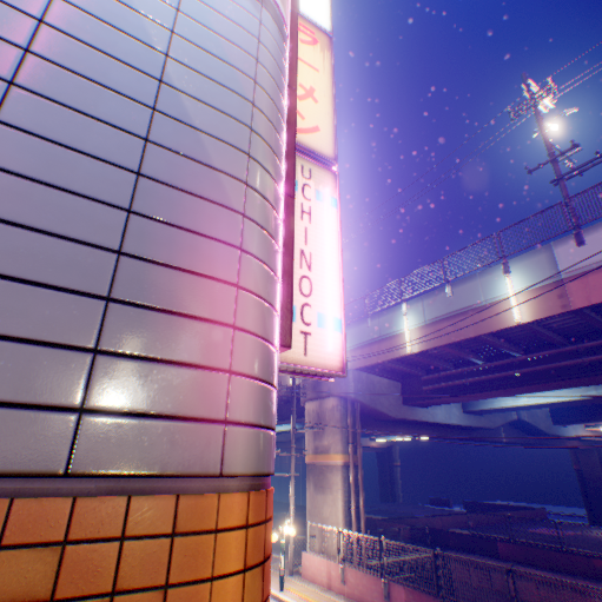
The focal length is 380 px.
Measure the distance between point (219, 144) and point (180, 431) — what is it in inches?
77.6

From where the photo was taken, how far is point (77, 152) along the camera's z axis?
6.83 feet

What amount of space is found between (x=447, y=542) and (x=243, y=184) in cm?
2702

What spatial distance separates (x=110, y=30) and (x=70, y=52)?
0.40 m

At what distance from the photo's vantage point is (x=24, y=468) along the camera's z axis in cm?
154

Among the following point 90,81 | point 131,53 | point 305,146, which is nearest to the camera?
point 90,81

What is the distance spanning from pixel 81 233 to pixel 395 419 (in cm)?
2238

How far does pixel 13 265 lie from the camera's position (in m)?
1.74

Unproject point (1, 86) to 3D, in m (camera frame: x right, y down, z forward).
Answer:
(-1.62, -1.16, 1.96)

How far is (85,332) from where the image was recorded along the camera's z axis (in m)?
1.82

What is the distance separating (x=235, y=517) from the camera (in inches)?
79.0

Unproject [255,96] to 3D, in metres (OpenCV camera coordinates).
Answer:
(-0.39, -1.74, 3.13)

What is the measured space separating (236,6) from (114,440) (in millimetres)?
3709

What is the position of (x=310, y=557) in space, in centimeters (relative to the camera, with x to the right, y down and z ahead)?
(37, 1122, 1689)

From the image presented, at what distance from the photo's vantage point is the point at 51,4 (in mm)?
2283

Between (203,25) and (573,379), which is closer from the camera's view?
(203,25)

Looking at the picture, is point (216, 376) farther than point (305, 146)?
No

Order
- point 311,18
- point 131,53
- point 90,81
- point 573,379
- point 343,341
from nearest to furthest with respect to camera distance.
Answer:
point 90,81 → point 131,53 → point 343,341 → point 311,18 → point 573,379

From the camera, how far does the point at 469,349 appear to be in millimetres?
17378

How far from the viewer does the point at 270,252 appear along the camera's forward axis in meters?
2.84

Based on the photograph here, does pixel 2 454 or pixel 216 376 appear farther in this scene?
pixel 216 376

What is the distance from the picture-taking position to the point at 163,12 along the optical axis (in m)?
2.81

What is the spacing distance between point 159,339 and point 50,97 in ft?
5.06
